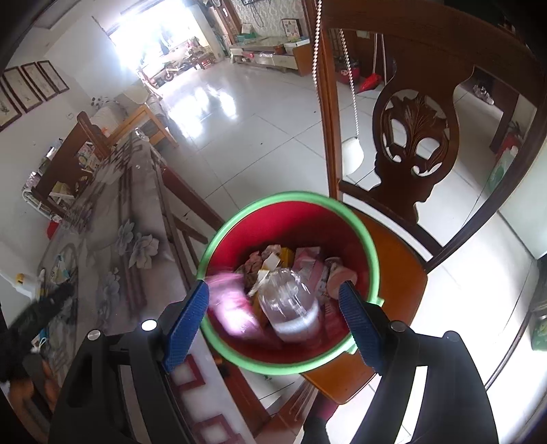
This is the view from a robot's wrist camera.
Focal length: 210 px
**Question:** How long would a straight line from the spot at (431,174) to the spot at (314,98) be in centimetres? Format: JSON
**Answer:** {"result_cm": 166}

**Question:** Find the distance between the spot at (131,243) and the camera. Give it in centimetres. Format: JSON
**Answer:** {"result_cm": 26}

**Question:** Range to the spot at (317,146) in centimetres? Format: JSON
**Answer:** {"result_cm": 128}

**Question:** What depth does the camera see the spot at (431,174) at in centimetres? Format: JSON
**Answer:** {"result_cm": 28}

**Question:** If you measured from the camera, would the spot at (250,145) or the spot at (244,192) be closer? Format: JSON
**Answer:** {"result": "spot at (244,192)"}

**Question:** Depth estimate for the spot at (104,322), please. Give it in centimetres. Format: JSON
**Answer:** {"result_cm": 22}

